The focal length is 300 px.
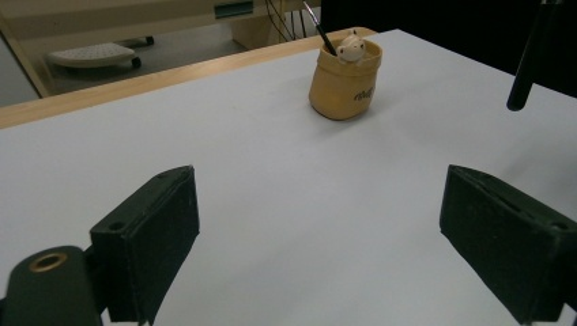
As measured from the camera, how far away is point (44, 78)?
4.316ft

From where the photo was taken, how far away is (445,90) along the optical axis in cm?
44.5

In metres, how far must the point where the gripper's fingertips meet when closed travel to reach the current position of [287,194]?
0.168

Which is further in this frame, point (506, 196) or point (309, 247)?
point (309, 247)

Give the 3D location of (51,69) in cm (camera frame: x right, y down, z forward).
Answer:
(-137.8, -53.6, 169.5)

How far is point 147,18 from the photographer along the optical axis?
131.7 cm

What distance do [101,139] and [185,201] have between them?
30.4 centimetres

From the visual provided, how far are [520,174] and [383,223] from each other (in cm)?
17.8

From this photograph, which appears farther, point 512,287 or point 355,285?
point 355,285

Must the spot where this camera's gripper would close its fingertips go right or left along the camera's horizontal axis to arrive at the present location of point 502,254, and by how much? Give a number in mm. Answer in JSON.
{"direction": "right", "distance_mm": 43}

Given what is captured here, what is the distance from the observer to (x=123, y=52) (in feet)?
5.514

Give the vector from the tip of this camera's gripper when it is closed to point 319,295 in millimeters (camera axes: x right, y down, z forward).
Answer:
(12, 88, 97)

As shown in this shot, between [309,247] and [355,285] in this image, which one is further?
[309,247]

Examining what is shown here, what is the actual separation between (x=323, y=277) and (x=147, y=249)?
0.177m

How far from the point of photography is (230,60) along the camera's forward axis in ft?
1.741

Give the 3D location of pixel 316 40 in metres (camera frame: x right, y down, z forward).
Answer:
(0.058, -0.260, 0.624)

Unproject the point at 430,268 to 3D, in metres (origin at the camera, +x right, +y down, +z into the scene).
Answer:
(0.111, 0.083, 0.229)

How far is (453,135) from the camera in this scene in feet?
1.184

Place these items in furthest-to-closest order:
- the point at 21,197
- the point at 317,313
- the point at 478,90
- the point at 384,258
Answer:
the point at 478,90, the point at 21,197, the point at 384,258, the point at 317,313

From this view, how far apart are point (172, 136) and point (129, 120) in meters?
0.067

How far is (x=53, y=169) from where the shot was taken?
0.960 feet

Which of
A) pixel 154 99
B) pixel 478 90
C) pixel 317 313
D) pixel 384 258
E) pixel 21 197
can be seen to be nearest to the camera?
pixel 317 313

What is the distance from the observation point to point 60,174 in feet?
0.945

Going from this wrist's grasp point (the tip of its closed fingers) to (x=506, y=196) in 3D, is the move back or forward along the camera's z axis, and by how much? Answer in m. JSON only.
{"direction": "back", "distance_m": 0.040}

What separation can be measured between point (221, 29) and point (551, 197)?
239.5 centimetres

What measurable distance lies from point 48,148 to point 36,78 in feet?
3.843

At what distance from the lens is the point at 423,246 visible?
0.244 metres
